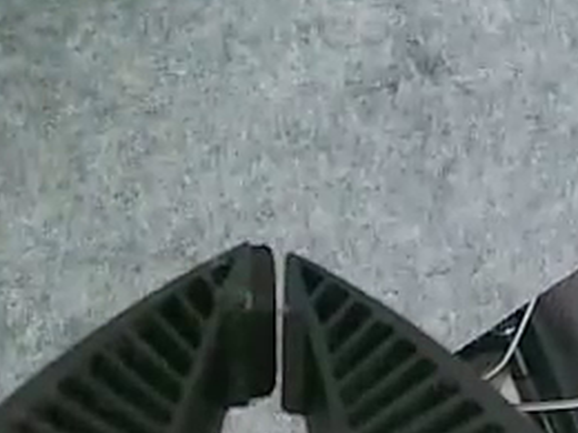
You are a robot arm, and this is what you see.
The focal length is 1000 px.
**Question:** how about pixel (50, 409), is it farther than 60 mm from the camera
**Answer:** Yes.

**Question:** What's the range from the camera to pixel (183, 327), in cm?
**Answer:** About 12.2 cm from the camera.

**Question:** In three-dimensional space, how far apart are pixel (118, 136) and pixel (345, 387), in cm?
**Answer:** Estimated: 21.2 cm.

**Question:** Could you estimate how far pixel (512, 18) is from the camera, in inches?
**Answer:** 15.2 in from the camera.

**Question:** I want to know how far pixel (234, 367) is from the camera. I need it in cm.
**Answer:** Roughly 12.5 cm.

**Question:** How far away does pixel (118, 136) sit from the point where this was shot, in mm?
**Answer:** Close to 307 mm.

